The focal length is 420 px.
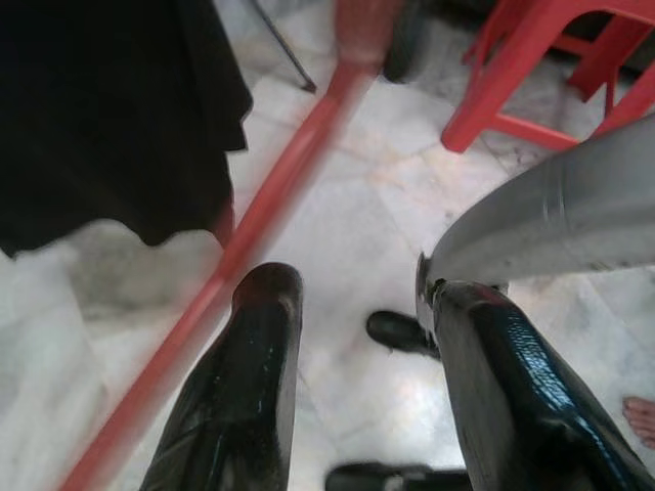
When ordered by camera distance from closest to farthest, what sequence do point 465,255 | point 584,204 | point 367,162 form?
point 584,204, point 465,255, point 367,162

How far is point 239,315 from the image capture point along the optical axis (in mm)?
73

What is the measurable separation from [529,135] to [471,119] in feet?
0.47

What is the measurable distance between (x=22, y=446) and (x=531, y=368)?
0.94 metres

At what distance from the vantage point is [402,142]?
3.036 feet

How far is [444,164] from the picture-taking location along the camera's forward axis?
2.971ft

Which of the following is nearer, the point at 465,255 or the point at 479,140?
the point at 465,255

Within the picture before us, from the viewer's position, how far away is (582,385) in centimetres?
6.2

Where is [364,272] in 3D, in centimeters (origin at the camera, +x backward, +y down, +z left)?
(-82.1, 5.7, -7.0)

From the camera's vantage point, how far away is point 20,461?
2.387 feet

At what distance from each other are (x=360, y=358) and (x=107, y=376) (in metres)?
0.47

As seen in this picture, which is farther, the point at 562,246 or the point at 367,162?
the point at 367,162

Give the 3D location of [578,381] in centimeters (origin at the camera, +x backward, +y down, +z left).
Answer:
(-6.2, 2.1, -3.8)

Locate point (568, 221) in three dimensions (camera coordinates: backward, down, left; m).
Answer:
(-0.307, -0.016, -0.177)

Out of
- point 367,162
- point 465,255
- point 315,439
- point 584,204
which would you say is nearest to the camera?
point 584,204

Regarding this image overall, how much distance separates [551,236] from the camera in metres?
0.32

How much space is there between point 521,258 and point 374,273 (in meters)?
0.47

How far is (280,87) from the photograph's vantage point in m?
0.98

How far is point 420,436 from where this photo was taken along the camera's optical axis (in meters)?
0.71

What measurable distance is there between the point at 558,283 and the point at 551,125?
37.6 cm

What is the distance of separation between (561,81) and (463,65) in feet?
0.77

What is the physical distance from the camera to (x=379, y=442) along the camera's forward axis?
2.334 ft

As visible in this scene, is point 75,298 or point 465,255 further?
point 75,298
